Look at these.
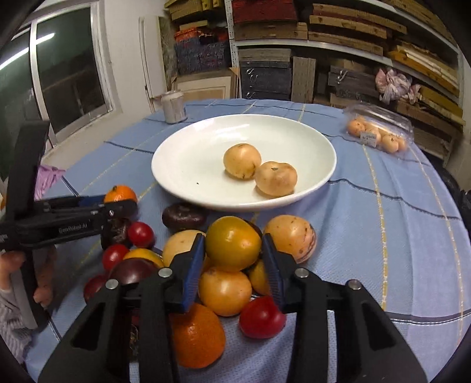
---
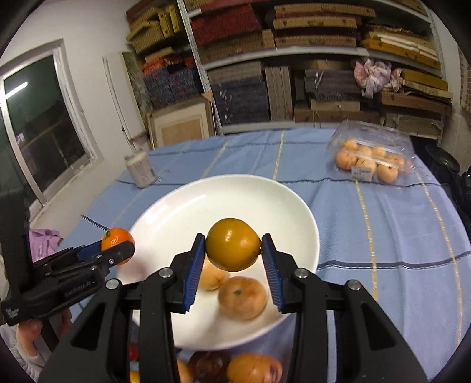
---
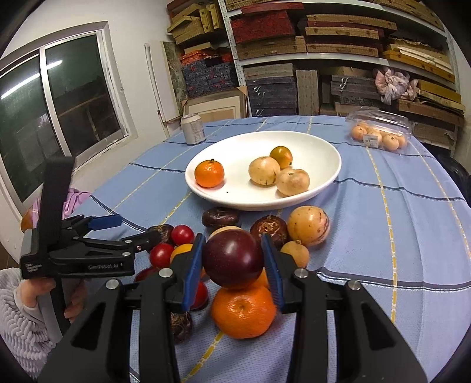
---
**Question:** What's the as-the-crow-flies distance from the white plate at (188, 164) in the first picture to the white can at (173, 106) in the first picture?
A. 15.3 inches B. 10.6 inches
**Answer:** B. 10.6 inches

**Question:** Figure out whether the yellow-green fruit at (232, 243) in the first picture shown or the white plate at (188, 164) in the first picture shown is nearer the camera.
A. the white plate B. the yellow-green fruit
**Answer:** B. the yellow-green fruit

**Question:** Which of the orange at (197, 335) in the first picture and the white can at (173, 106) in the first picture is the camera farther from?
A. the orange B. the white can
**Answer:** B. the white can

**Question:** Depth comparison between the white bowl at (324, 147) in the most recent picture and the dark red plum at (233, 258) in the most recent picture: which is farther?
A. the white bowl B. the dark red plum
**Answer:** A. the white bowl

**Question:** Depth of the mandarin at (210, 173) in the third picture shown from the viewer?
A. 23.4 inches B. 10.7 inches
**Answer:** B. 10.7 inches

